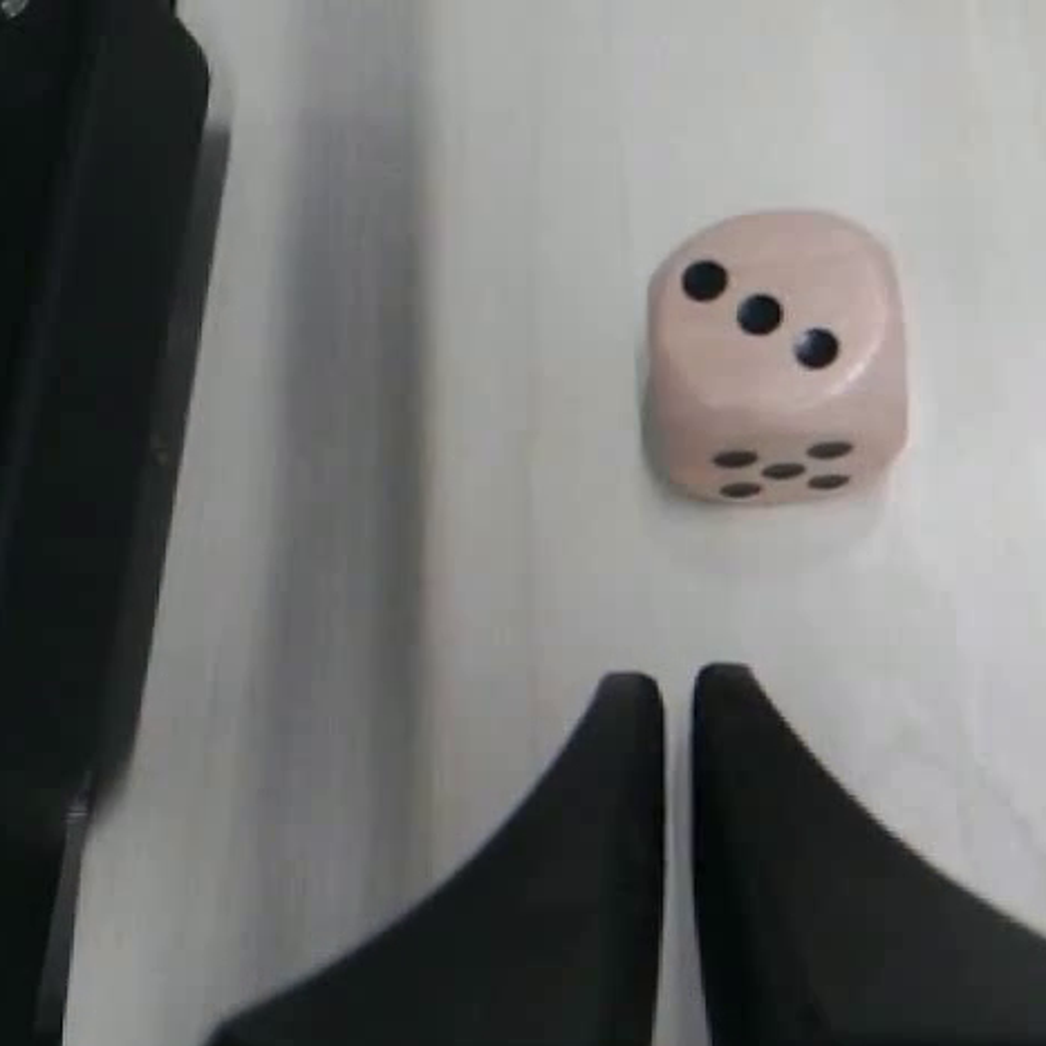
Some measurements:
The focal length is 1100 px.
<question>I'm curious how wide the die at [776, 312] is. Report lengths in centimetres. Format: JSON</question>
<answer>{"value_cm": 3.0}</answer>
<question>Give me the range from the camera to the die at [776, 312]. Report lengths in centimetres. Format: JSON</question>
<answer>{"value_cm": 13.3}</answer>
